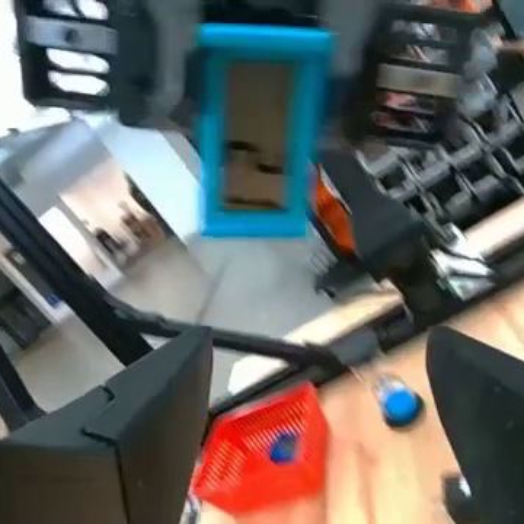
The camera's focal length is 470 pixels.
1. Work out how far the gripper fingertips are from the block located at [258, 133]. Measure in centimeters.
7.2 centimeters
